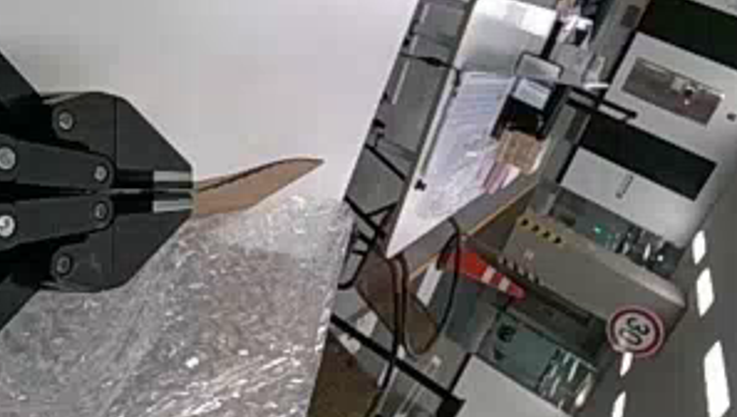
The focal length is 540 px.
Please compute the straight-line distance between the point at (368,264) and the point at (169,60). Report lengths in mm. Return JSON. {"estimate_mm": 1716}
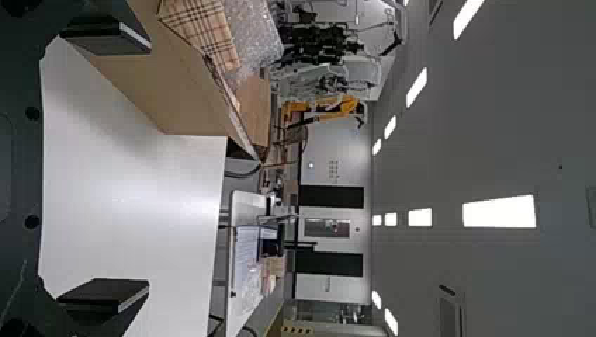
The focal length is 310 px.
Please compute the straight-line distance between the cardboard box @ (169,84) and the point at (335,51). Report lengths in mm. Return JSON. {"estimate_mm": 2888}
